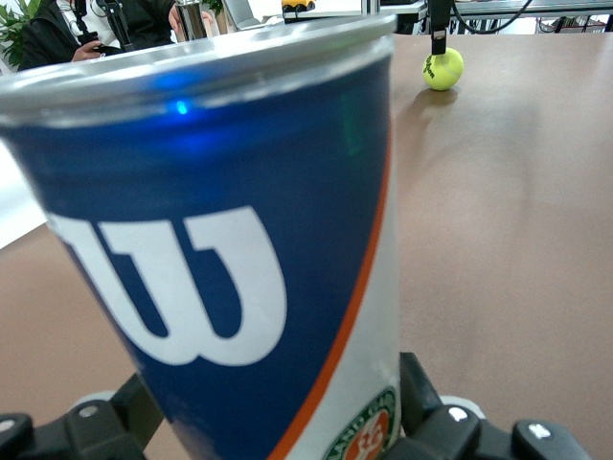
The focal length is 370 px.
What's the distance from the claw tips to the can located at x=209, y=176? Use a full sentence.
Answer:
The Euclidean distance from the gripper fingertips to the can located at x=209, y=176 is 124 millimeters.
